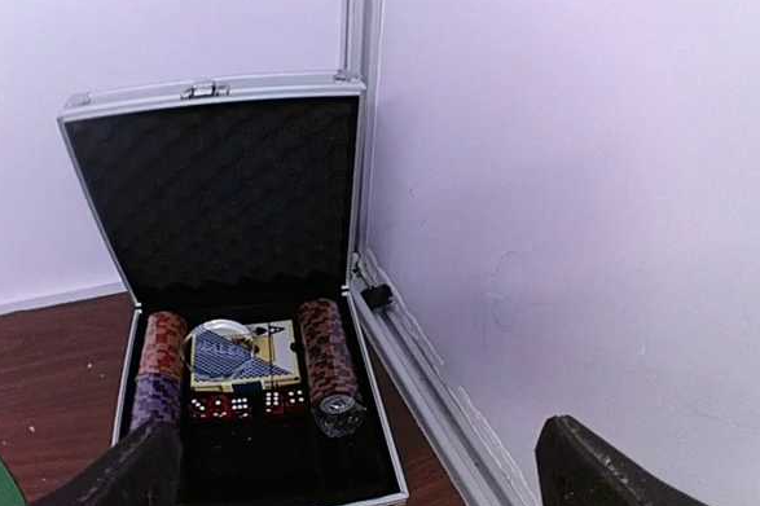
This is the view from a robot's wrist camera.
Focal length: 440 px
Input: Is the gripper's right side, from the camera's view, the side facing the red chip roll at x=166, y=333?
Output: no
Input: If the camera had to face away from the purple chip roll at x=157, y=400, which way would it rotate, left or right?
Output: right
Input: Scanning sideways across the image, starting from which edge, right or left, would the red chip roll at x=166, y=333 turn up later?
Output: right
